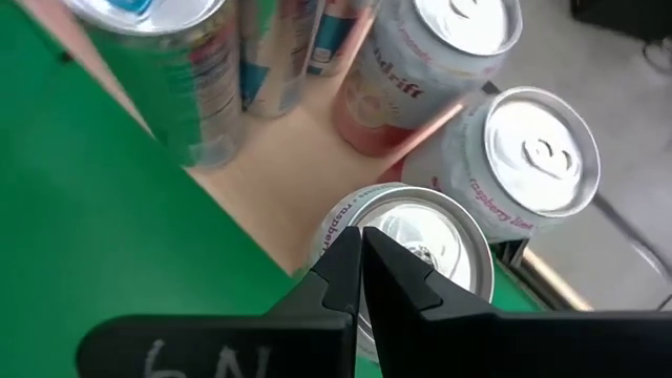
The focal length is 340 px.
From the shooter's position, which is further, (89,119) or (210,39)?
(89,119)

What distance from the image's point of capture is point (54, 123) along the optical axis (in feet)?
1.125

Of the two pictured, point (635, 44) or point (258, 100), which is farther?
point (635, 44)

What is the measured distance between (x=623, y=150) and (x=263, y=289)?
80.08 inches

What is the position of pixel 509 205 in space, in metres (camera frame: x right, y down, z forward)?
(0.067, 0.007, 0.129)

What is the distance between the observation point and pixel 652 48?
193.4 cm

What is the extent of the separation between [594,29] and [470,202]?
238.0cm

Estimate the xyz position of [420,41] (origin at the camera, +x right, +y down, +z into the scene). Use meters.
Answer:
(0.036, -0.061, 0.143)

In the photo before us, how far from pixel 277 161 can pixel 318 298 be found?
0.599 ft

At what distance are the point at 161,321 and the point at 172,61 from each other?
3.97 inches

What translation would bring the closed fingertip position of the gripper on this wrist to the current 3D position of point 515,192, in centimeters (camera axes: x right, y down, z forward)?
(5.9, -1.6, 2.1)

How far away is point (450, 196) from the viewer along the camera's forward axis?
14.2 cm

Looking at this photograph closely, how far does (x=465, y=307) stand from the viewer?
0.060 metres

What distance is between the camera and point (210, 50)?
0.381 feet

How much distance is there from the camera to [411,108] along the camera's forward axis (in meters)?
0.176

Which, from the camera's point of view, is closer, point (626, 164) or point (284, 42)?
point (284, 42)

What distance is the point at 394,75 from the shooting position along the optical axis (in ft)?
0.531

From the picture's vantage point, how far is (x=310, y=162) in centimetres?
24.2

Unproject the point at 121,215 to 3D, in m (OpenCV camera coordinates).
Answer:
(-0.214, 0.029, 0.339)

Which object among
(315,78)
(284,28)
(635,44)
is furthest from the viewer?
(635,44)

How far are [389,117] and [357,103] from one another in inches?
0.94

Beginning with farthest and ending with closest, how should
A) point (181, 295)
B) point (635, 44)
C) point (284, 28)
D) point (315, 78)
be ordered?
point (635, 44) > point (181, 295) > point (315, 78) > point (284, 28)

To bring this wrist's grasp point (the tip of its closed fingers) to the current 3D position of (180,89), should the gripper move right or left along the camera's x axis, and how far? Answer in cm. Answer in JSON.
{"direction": "left", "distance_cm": 6.9}

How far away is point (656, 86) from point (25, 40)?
262.4 centimetres

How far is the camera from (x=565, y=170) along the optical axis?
137mm

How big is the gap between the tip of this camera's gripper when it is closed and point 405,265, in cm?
3.2

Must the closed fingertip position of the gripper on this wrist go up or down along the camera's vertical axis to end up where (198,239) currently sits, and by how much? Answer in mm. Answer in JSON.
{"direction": "down", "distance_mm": 36}
